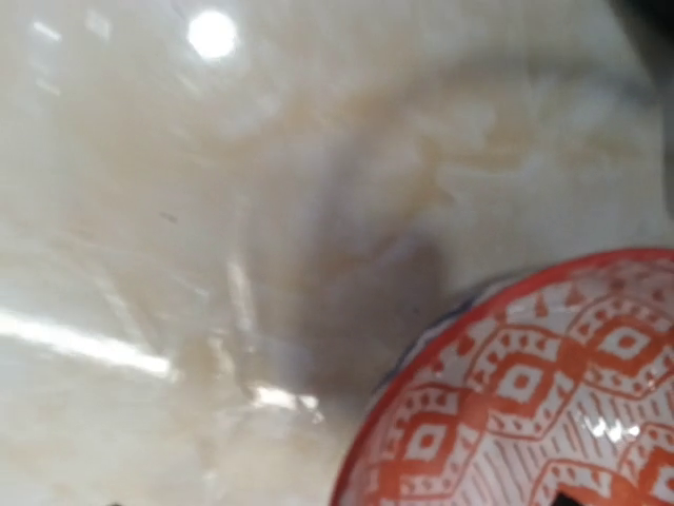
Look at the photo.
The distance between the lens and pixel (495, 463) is 14.6cm.
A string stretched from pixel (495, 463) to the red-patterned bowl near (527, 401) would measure 2.1cm.
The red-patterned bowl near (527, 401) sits 14.1cm from the camera.
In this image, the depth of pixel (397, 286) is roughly 14.2cm.
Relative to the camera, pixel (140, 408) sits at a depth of 14.3cm.
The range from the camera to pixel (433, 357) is 13.2cm.
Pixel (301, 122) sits 13.2cm from the camera.
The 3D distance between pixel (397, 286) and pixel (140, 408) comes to 7.9cm.
